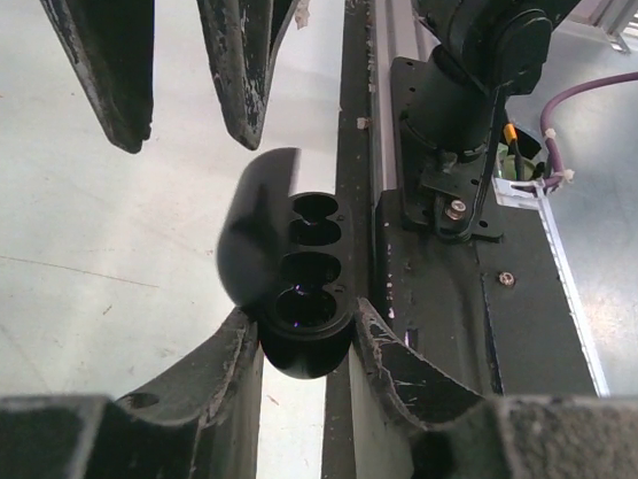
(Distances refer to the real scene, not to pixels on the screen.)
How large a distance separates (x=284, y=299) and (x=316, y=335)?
0.50 inches

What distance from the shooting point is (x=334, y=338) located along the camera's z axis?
0.114 metres

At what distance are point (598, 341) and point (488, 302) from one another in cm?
7.1

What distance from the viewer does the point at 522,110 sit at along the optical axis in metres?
0.446

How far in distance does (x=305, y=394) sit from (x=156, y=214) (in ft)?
0.450

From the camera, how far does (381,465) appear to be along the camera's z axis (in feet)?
0.261

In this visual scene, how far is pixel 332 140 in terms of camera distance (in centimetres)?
36.7

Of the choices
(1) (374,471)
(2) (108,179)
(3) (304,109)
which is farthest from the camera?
(3) (304,109)

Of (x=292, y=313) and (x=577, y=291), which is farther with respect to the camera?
(x=577, y=291)

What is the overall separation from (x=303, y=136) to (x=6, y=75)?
21.0 cm

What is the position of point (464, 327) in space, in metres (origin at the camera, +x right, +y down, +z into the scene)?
(0.083, 0.051, 0.280)

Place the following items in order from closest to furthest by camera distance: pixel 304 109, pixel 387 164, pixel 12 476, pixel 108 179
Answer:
pixel 12 476
pixel 108 179
pixel 387 164
pixel 304 109

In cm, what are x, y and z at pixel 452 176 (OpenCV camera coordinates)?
(9.2, -4.3, 33.9)

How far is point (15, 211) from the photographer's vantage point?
27.2cm

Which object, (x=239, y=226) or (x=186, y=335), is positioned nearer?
(x=239, y=226)

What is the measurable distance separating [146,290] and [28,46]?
0.234m

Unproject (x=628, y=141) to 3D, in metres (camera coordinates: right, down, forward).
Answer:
(0.282, -0.089, 0.448)

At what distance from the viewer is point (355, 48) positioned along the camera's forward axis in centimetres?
46.7

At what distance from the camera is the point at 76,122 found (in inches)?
12.77

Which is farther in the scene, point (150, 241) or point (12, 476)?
point (150, 241)

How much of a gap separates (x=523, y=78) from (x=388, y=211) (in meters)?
0.113

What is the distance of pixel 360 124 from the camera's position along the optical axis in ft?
1.297

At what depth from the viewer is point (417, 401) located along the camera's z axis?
7.4cm
